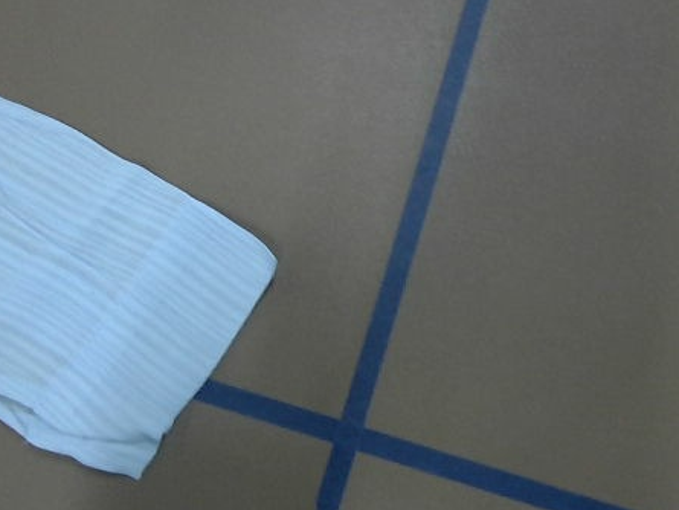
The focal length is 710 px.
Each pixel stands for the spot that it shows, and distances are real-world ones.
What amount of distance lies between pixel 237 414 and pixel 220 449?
0.052ft

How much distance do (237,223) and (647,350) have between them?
185mm

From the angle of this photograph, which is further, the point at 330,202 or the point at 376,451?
the point at 330,202

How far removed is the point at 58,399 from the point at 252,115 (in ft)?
0.48

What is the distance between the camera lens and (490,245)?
12.08 inches

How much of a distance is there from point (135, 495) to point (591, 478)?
189 millimetres

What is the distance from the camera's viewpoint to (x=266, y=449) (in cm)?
29.3

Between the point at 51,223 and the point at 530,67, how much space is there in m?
0.23

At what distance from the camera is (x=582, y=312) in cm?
30.1

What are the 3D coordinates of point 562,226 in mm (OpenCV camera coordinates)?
(98, -12, 308)

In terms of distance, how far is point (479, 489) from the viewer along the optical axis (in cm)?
28.8

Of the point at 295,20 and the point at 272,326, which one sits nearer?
the point at 272,326

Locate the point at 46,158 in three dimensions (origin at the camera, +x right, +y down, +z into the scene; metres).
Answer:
(-0.131, -0.043, 0.319)

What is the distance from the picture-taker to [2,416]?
297 millimetres

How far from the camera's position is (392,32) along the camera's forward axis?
326 mm

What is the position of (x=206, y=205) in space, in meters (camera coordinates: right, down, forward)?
(-0.058, -0.022, 0.311)

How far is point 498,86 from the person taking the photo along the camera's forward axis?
320 millimetres

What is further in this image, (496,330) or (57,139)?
(57,139)

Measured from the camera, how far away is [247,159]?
0.32 meters

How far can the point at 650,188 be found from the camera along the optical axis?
1.018ft

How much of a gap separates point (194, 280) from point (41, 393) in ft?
0.26
